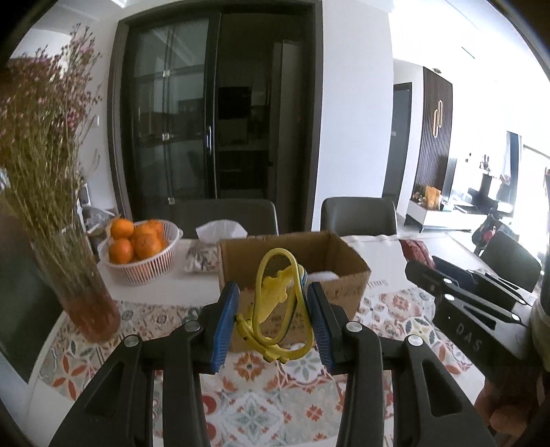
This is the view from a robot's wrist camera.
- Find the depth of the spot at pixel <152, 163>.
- 1.38 m
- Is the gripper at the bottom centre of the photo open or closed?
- It is open, with its fingers apart.
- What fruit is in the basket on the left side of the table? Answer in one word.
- Oranges
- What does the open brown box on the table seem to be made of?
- Cardboard
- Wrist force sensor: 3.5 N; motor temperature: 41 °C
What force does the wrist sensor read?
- 3.5 N
